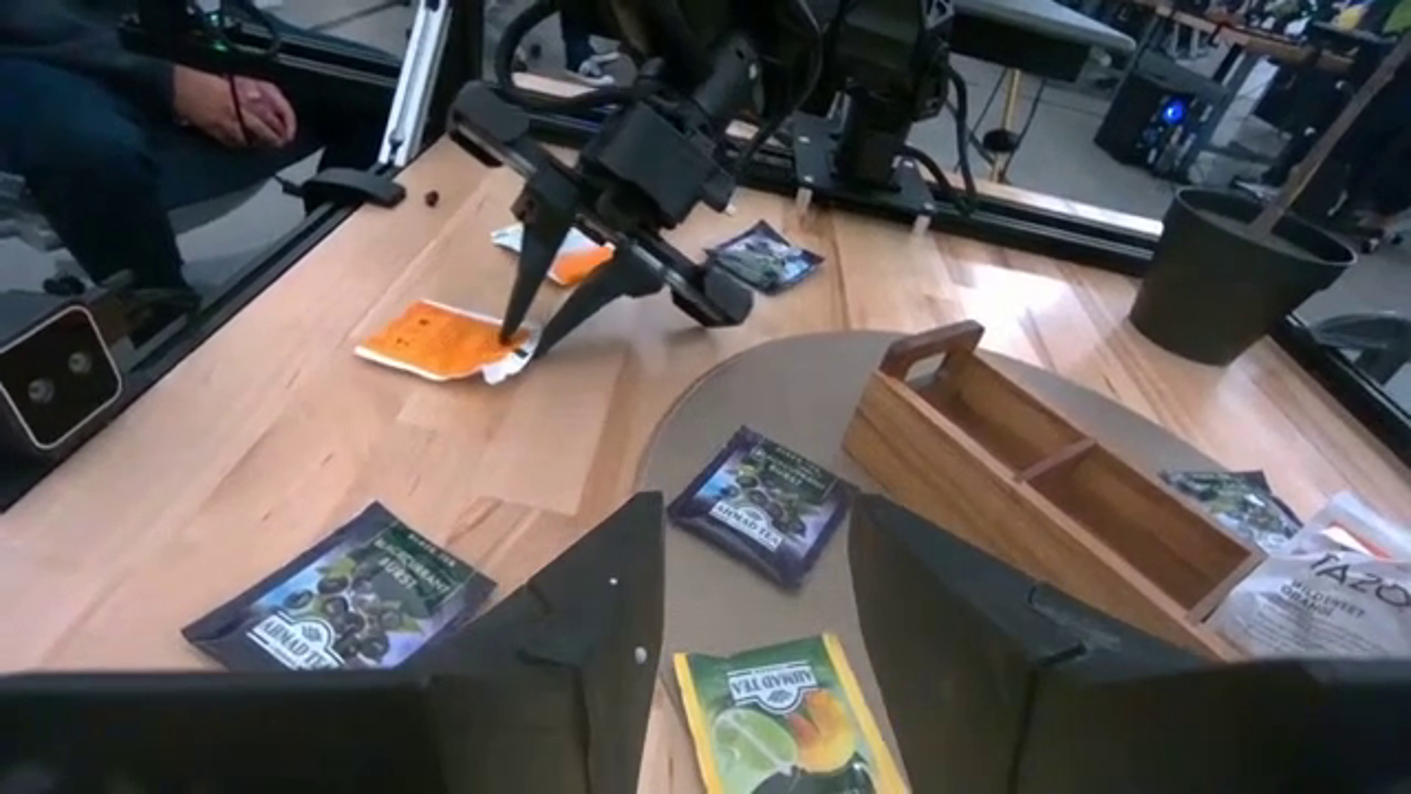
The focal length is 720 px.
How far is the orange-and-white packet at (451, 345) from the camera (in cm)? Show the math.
True size: about 8.0 cm
Edges: (384, 327), (525, 365)
Size in the image = sqrt((525 - 384)^2 + (365 - 327)^2) = 146 px
Distance from the camera = focal length * true size / size in the image = 720 * 8.0 / 146 = 39.5 cm
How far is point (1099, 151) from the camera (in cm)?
419.1
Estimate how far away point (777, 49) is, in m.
0.395
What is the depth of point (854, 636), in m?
0.280
